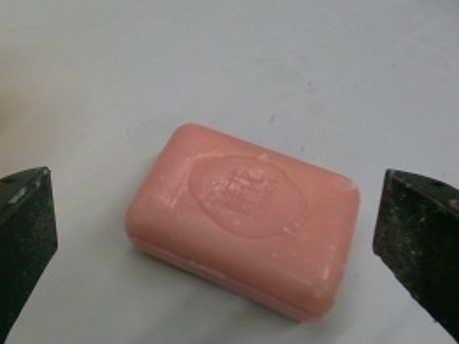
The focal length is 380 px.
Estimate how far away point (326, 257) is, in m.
0.126
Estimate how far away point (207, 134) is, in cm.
15.1
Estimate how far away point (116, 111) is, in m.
0.194
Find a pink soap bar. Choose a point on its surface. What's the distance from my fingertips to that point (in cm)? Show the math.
Where the fingertips would meet: at (209, 190), depth ≈ 11.4 cm
Pink soap bar: at (242, 213), depth ≈ 13.3 cm
Forward = object depth - fingertip depth = 13.3 - 11.4 = 1.9 cm
Right of the fingertips ≈ 1.3 cm
Down from the fingertips ≈ 0.9 cm
Distance = √(forward² + right² + down²) = √(1.9² + 1.3² + 0.9²) = 2.5 cm
